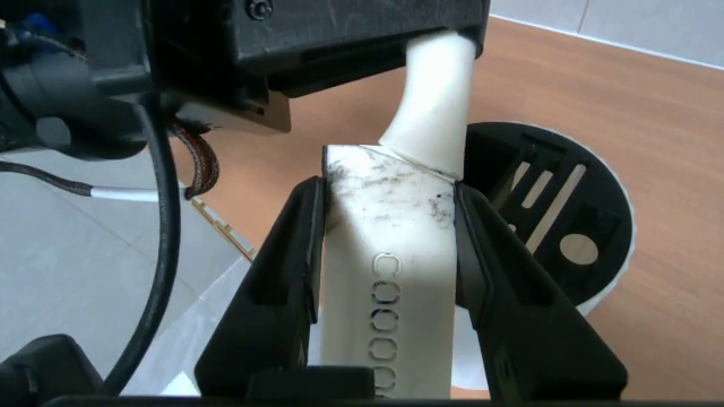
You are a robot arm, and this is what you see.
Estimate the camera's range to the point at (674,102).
20.5 inches
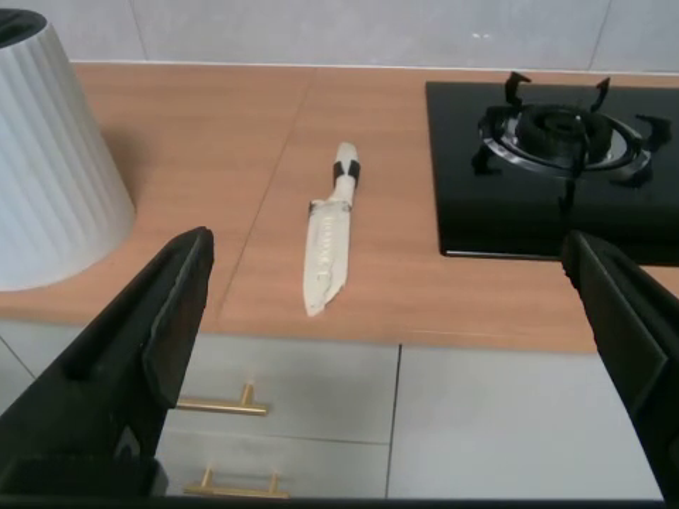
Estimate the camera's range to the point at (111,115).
27.3 inches
